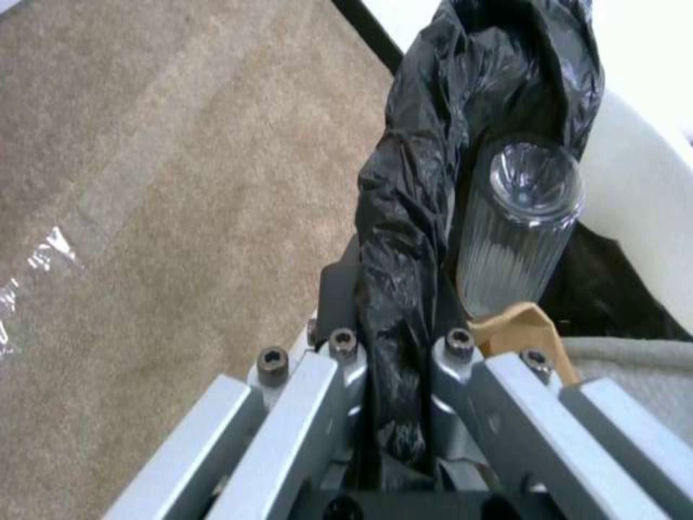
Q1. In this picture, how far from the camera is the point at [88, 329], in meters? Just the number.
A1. 0.392

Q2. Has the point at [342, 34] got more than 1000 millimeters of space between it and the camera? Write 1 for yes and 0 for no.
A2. 0

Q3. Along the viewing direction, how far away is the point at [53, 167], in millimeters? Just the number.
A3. 415

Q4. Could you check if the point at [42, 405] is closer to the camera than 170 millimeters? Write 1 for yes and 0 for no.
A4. 0

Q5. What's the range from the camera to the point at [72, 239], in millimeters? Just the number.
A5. 406

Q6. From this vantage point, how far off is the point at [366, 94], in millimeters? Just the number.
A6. 819

